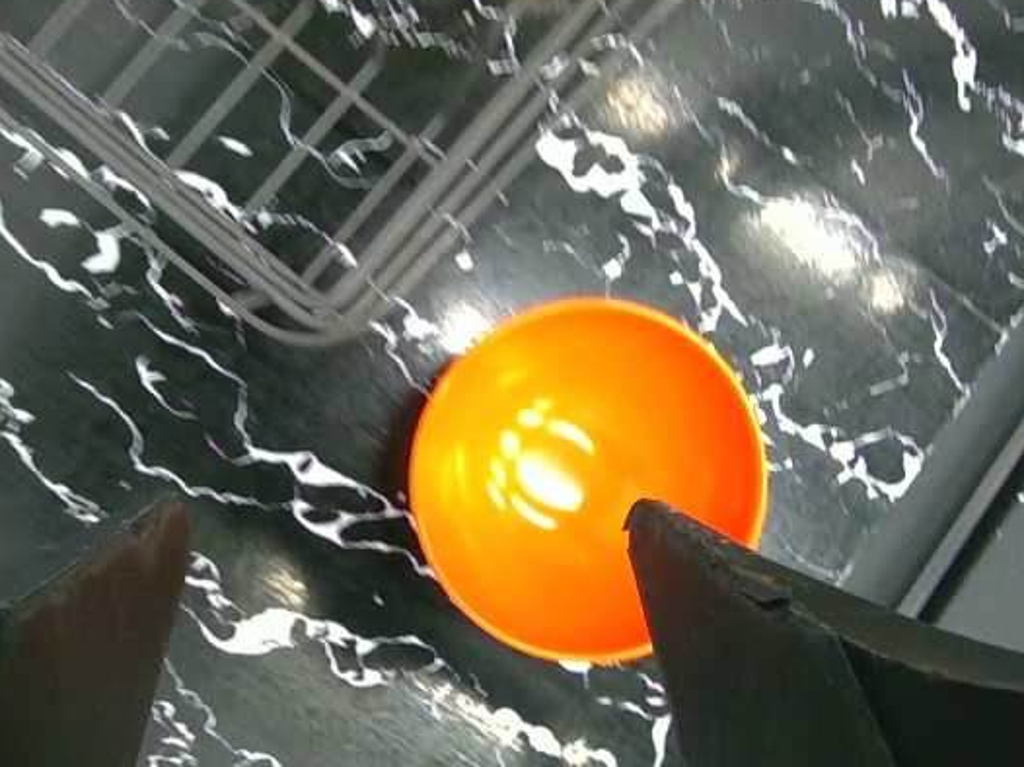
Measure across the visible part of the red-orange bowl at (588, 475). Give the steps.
True span ≈ 11.3 cm
Edge pixels: (455, 605), (710, 345)
Span in the image = √((710 − 455)² + (605 − 345)²) = 364 px
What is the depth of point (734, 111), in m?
0.296
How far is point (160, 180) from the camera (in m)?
0.278
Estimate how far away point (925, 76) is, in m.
0.303
